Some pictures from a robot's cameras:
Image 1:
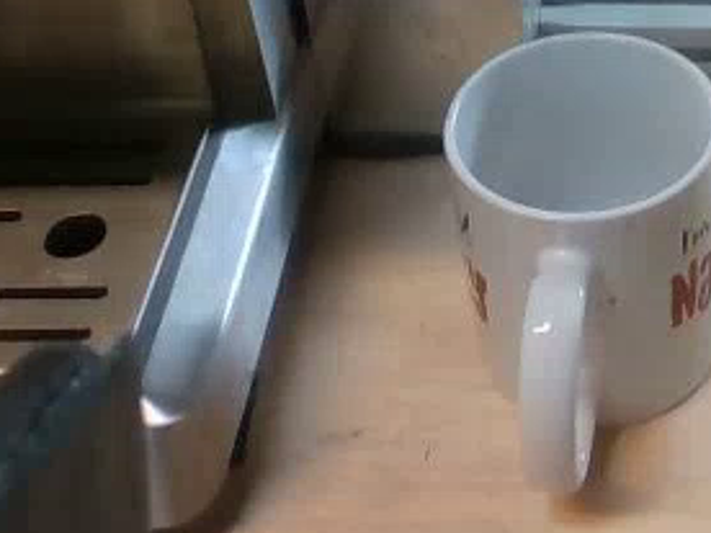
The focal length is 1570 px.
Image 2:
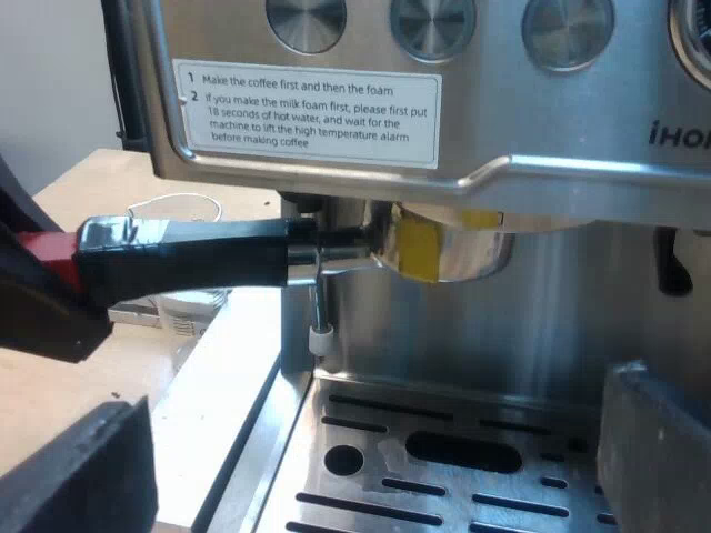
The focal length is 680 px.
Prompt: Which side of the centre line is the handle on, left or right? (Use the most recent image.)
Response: left

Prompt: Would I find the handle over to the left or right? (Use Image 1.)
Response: right

